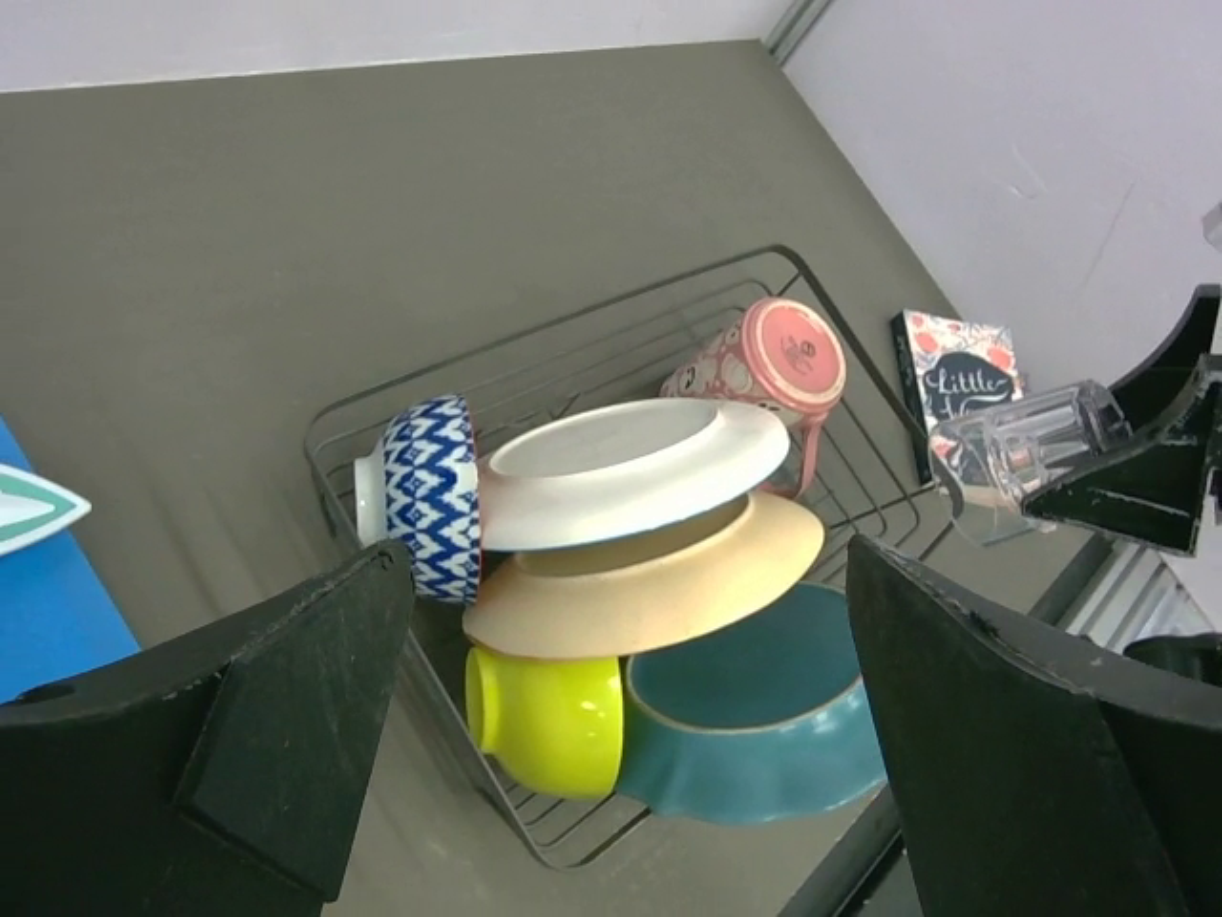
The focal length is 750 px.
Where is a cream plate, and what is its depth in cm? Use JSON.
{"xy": [652, 591], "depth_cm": 34.1}
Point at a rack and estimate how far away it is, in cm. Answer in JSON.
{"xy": [592, 358], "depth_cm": 59.5}
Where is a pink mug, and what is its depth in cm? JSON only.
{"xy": [778, 362], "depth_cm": 48.5}
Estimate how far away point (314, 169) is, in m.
0.55
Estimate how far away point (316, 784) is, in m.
0.10
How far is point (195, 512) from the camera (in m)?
0.42
